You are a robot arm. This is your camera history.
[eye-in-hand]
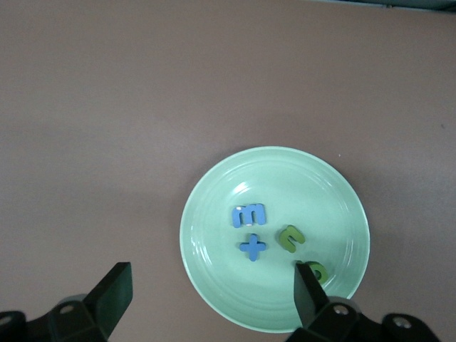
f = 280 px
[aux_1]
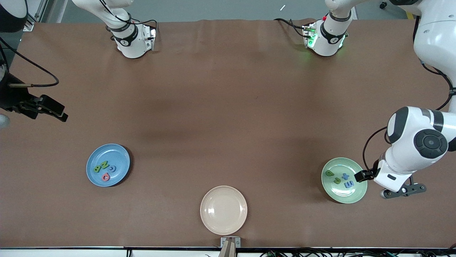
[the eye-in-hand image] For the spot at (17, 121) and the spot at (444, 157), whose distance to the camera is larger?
The spot at (17, 121) is further away.
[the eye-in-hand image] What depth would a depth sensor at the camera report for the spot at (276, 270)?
The depth is 0.314 meters.
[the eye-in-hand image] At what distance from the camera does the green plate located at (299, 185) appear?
Maybe 0.306 meters.
